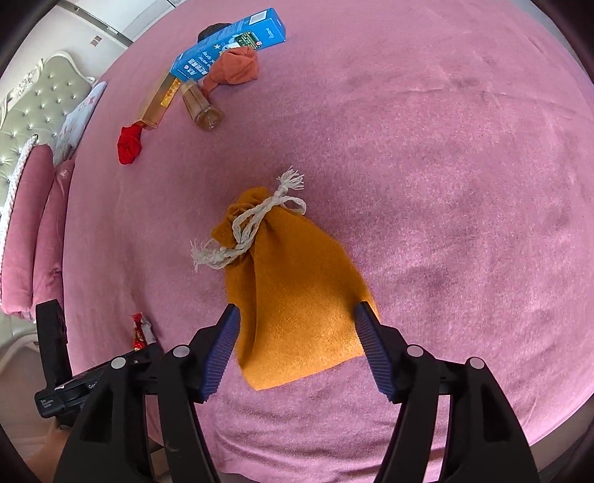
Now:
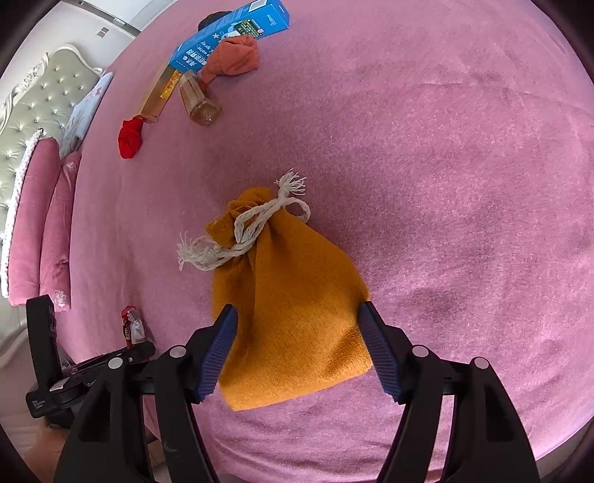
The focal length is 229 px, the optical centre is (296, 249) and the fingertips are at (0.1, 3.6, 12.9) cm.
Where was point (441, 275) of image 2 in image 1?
[433, 254]
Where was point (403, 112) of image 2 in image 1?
[391, 116]
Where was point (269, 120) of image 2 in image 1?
[271, 125]
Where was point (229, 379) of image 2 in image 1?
[244, 361]
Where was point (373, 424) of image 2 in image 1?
[382, 403]
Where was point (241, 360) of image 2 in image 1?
[252, 344]
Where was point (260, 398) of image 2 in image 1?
[274, 377]
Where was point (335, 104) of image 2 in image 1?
[331, 110]
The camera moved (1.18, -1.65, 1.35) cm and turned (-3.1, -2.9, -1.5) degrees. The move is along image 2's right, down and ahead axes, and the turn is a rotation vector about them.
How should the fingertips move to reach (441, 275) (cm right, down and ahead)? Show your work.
Match in image 1: (433, 254)
Lens distortion: too large to triangulate
Estimated depth ≈ 11.2 cm
Right of the camera ≈ 8.4 cm
Down from the camera ≈ 1.5 cm
Offset = (right, down, depth) - fingertips = (8.4, 1.5, 11.2) - (0.1, 3.6, 12.9) = (8.3, -2.1, -1.7) cm
Between the fingers? no
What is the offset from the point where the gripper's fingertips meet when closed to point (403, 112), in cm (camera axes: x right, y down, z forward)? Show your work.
Match in image 1: (391, 116)
Lens distortion: noticeable, but triangulation still works here
Corrected for the turn = (391, 116) rotated by (3.1, 2.9, 1.5) degrees = (412, 98)
Shift in y = 98 - 112 = -14 px
Pixels from centre = 98 - 249 = -151 px
Depth = (focal length · move down - pixels from centre · move ahead) / shift = (229 · (-1.65) - (-151) · 1.35) / (-14) = (-377.85 - (-203.85)) / (-14) = -174 / (-14) = 12.4 cm
Right of the camera ≈ 7.4 cm
Down from the camera ≈ -9.4 cm
Offset = (right, down, depth) - fingertips = (7.4, -9.4, 12.4) - (0.1, 3.6, 12.9) = (7.3, -13.0, -0.5) cm
Between the fingers? no
